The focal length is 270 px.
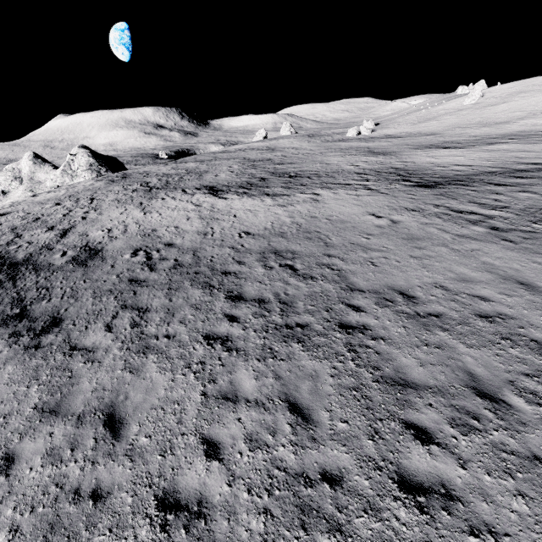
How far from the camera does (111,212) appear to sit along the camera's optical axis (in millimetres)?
23203

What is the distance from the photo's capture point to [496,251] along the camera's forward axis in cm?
1159

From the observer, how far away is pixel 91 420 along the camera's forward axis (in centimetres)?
612

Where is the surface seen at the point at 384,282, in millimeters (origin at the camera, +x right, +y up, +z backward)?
(4250, -430, -10188)

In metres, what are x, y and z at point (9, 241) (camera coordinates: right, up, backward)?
(-17.31, 1.94, -17.95)

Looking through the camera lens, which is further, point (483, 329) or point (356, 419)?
point (483, 329)

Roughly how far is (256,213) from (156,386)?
14.6m

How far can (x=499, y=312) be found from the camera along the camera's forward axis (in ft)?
27.0

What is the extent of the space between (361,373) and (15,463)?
7557 millimetres

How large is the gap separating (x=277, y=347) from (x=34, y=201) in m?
37.0

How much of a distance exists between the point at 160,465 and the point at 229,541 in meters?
1.86

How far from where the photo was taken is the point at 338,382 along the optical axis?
649cm

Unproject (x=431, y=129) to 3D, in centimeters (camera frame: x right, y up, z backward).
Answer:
(3546, 3134, -5988)

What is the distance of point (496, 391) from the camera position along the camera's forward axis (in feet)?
19.5

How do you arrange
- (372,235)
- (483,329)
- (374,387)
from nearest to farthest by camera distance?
(374,387)
(483,329)
(372,235)

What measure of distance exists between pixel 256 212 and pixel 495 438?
1736cm

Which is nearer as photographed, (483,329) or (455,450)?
(455,450)

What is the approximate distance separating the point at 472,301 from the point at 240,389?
25.7ft

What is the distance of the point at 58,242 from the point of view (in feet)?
56.4

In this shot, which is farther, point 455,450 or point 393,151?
point 393,151

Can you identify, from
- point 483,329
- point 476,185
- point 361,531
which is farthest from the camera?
point 476,185

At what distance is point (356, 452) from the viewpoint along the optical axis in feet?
16.7

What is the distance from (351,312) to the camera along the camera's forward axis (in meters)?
8.79
